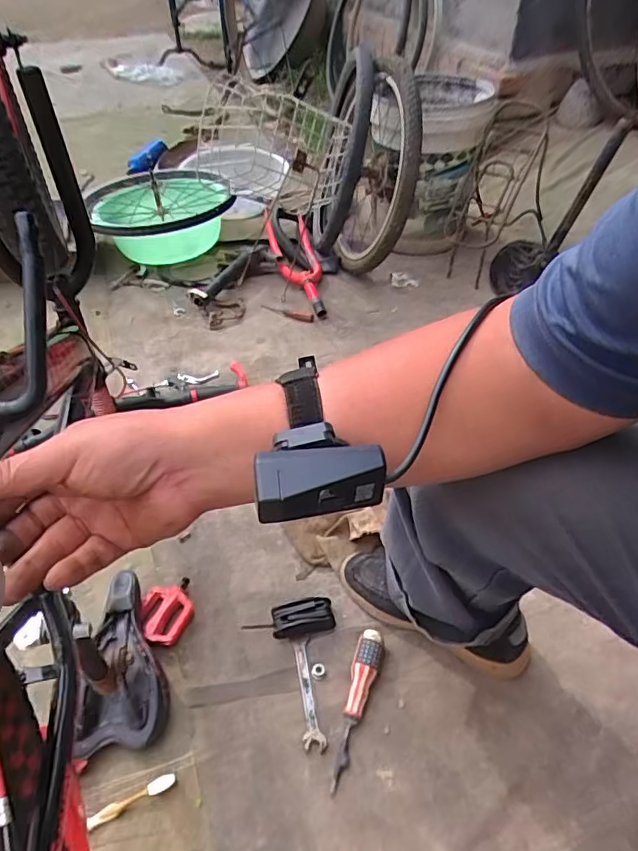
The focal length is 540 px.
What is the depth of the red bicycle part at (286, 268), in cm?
133.3
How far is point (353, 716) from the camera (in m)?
0.664
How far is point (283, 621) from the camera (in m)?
0.745
